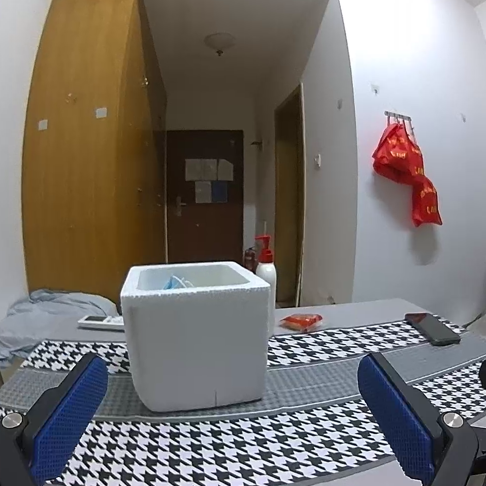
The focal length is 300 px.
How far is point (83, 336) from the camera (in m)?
0.576
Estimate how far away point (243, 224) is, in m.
4.175
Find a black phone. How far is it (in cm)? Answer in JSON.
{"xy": [430, 327], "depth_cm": 55.9}
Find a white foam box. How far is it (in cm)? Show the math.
Position in the image: (198, 345)
Opposite edges: (126, 340), (267, 331)
Span in the image = sqrt((267 - 126)^2 + (340 - 331)^2) = 141 px
Real span: about 16.9 cm
Distance from the camera = focal length * real span / span in the image = 300 * 16.9 / 141 = 36.0 cm
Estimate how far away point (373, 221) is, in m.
1.545
